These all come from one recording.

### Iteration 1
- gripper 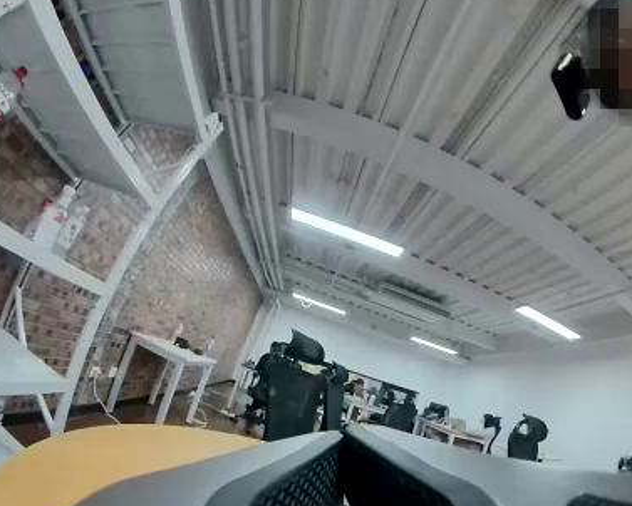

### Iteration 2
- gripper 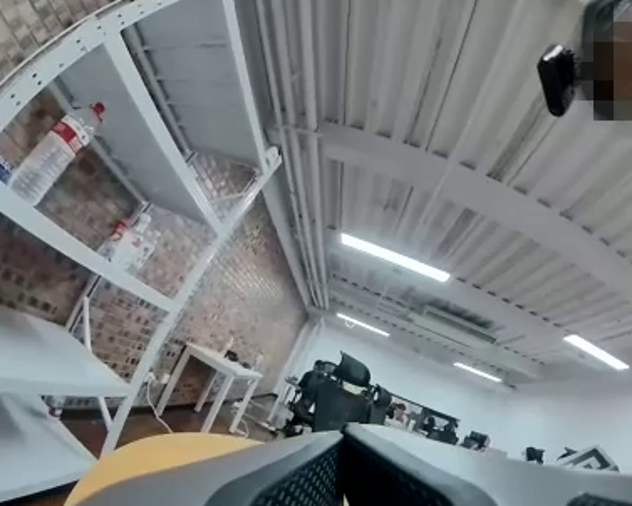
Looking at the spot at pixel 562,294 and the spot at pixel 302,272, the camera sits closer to the spot at pixel 562,294.
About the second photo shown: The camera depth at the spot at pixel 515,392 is 358 cm.
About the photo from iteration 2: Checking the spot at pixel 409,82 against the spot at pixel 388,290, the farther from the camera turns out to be the spot at pixel 388,290.
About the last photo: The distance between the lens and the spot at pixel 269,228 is 286 cm.
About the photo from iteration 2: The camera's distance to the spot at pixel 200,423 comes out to 207 cm.
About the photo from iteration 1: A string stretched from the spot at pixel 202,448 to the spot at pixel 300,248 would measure 392 cm.
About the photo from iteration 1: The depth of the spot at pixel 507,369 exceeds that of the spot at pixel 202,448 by 312 cm.
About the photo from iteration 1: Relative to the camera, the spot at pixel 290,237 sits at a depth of 411 cm.
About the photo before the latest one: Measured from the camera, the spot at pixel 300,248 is 436 cm away.
